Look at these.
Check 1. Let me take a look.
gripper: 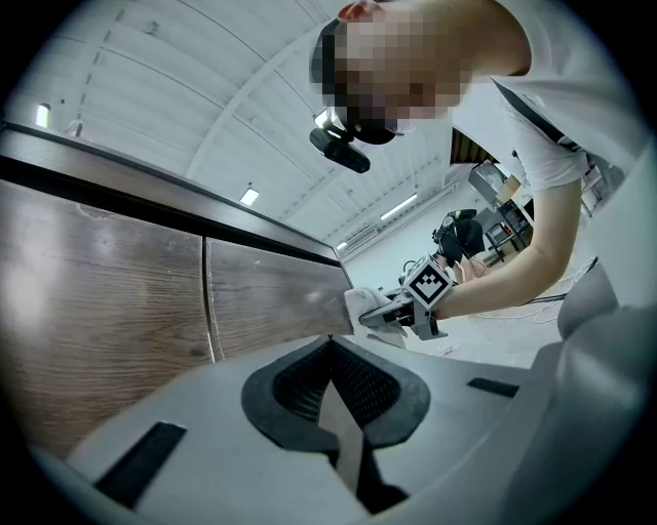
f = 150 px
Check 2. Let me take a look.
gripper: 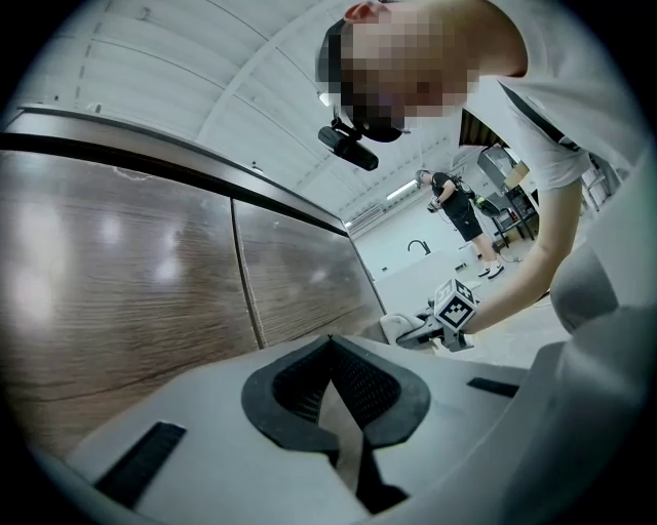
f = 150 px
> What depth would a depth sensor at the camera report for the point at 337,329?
Roughly 0.23 m
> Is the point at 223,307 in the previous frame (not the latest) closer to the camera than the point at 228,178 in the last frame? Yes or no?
Yes
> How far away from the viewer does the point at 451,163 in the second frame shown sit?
Roughly 3.35 m
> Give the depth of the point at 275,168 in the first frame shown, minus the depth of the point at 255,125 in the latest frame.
0.63 m
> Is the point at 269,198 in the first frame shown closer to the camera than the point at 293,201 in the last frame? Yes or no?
No
